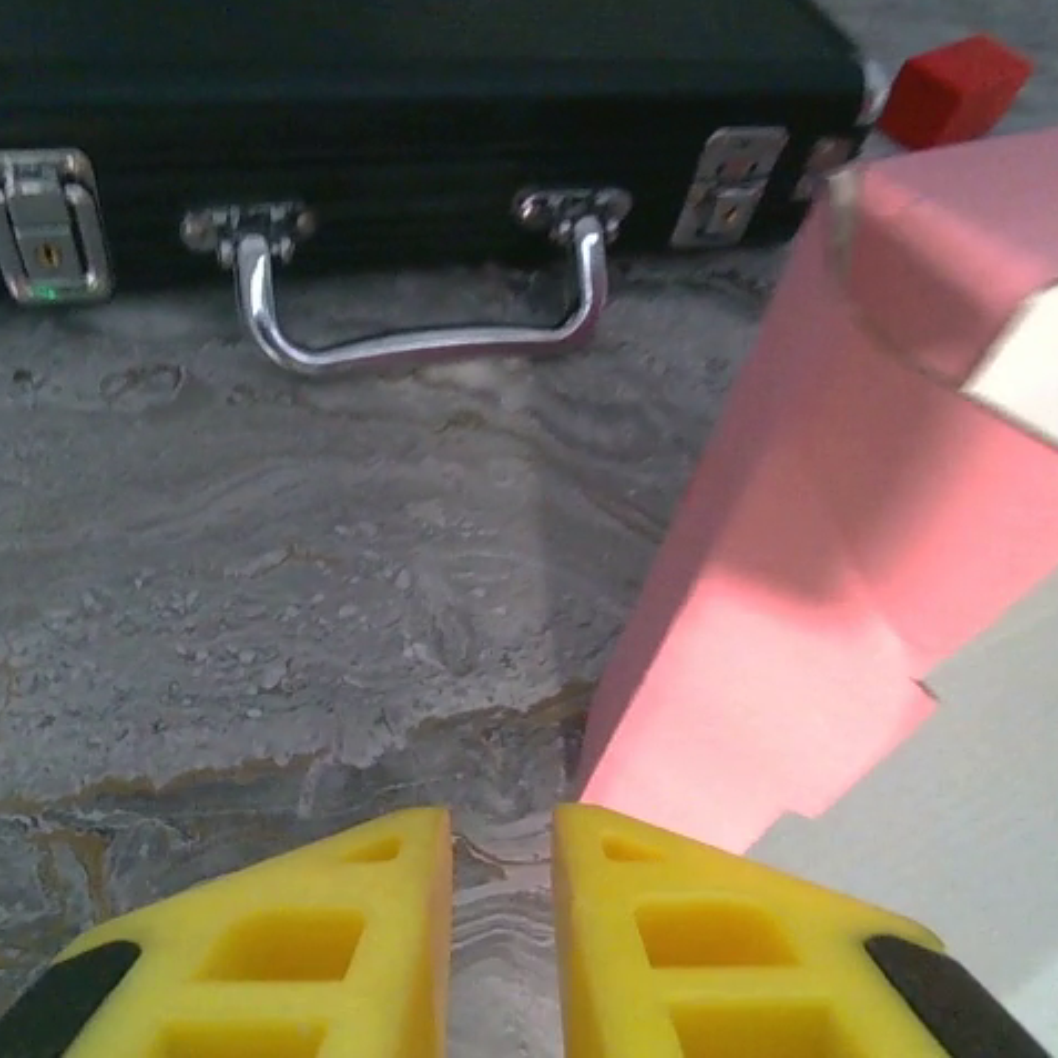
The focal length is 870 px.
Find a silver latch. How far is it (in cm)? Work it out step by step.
Position in the image: (38, 198)
Endpoints: (27, 152), (55, 303)
Apparent size = √((55 − 27)² + (303 − 152)²) = 154 px
True size ≈ 3.8 cm
Distance from the camera = focal length × true size / apparent size = 870 × 3.8 / 154 = 21.5 cm
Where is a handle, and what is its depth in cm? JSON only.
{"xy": [256, 238], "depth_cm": 22.5}
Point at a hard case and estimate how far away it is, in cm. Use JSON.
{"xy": [43, 147], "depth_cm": 19.9}
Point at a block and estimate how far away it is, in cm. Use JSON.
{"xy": [954, 92], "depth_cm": 34.5}
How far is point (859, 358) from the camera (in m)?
0.095
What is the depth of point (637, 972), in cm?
6.0
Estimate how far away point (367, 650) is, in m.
0.197
